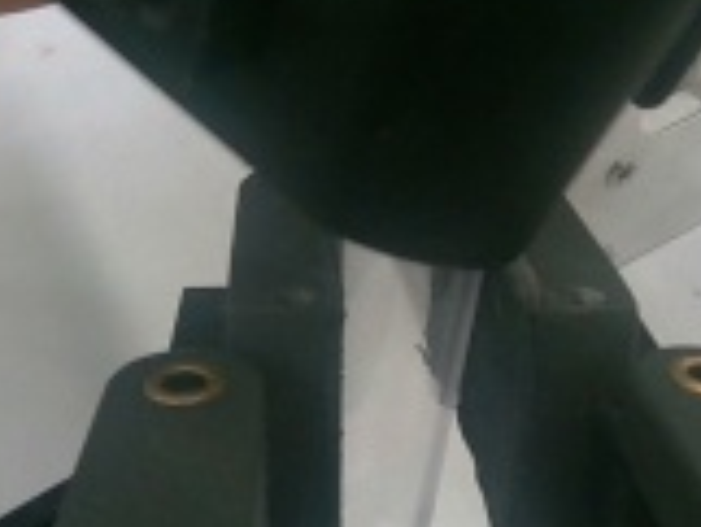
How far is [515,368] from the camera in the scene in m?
0.082

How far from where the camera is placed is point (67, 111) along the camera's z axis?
0.289 meters

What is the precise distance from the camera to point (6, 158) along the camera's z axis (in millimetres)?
277

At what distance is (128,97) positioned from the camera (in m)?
0.291

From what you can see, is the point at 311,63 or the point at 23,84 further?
the point at 23,84

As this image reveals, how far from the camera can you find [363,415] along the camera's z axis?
9.3cm

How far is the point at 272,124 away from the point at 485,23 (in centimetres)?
1.7

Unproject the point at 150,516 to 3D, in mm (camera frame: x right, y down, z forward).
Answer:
(-13, 16, 61)

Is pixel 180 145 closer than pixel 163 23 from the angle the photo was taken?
No

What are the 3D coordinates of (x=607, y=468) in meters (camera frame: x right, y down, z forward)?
(0.022, 0.018, 0.082)

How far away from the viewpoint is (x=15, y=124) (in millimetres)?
287

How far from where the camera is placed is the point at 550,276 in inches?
3.27

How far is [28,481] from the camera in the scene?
0.212m

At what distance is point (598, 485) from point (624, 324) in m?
0.015

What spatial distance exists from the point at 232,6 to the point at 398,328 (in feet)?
0.125

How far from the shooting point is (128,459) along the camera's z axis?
2.63 inches

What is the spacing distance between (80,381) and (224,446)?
6.67 inches

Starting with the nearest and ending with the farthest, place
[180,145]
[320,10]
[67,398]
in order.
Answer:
[320,10] < [67,398] < [180,145]

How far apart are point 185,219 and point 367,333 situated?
0.587 ft

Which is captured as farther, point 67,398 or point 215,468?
point 67,398

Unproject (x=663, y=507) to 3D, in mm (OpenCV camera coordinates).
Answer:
(22, 17, 69)

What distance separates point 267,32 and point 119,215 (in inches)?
8.24

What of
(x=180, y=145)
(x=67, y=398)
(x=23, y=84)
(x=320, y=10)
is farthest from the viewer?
(x=23, y=84)
